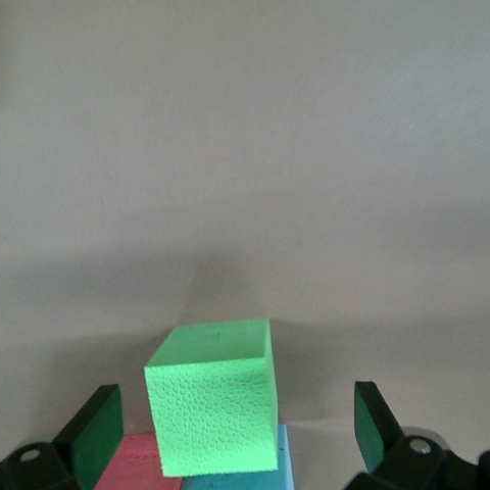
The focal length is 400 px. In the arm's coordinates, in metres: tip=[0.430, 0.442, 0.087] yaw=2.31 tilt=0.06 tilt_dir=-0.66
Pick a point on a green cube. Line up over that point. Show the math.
Green cube: pixel (213, 398)
Where the gripper would land: (242, 373)
Gap right in the image ≈ -0.014 m
Gap up in the image ≈ -0.012 m
Image right, in the arm's axes = (cos(yaw), sin(yaw)) = (cos(2.31), sin(2.31)) = (-0.674, 0.739)
Image up, in the arm's axes = (-sin(yaw), cos(yaw)) = (-0.739, -0.674)
Move = gap right × image right + gap up × image up = -0.014 × (-0.674, 0.739) + (-0.012) × (-0.739, -0.674) = (0.018, -0.002) m
Goal = tip + move = (0.430, 0.442) + (0.018, -0.002) = (0.448, 0.440) m
Distance to move = √(0.018² + (-0.002)²) = 0.018 m
Lined up before moving (within 0.02 m)? 0.018 < 0.02, so yes
